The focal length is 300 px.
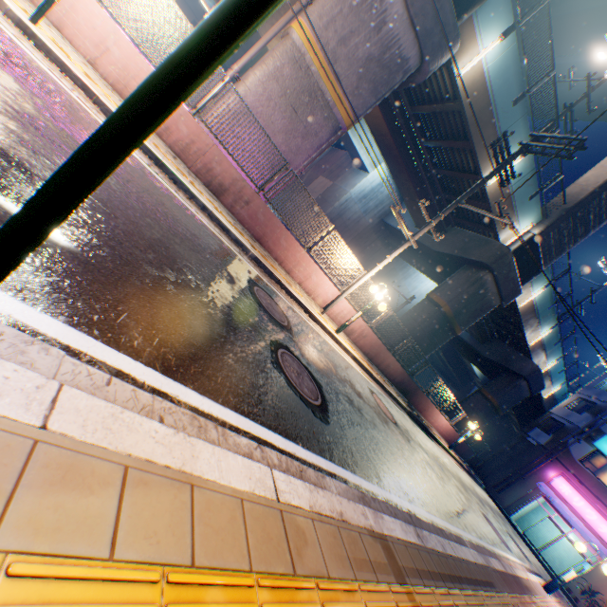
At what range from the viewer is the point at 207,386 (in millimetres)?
2496

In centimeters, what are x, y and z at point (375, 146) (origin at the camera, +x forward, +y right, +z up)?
(2058, 486, 1064)

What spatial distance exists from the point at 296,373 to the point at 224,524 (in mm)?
3258

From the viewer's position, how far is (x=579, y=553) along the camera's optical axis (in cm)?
2091

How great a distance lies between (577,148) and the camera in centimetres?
909

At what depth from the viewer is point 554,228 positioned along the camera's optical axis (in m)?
16.1

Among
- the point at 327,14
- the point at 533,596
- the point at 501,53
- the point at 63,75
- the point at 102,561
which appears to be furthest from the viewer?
the point at 501,53

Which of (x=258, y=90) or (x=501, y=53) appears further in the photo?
(x=501, y=53)

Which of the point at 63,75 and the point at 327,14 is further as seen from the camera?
the point at 327,14

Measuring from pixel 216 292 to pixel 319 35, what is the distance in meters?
9.02

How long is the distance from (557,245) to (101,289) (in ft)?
71.2

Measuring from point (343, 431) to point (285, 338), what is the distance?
1.86 meters

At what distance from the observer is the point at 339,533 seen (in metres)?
2.22

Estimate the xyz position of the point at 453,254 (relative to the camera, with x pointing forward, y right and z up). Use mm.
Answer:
(17625, 8730, 2837)

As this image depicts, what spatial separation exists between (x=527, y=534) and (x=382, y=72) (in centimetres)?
3422

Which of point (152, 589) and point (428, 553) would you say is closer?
point (152, 589)

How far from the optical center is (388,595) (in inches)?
86.4

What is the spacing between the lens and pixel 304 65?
909 cm

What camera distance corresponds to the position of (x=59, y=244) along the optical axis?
2182 millimetres

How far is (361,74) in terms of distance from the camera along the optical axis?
9.62m

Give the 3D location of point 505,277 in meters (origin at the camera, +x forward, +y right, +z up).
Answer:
(16.81, 11.16, 1.44)

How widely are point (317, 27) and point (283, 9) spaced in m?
7.12

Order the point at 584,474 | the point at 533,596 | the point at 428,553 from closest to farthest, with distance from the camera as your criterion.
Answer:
the point at 428,553 → the point at 533,596 → the point at 584,474
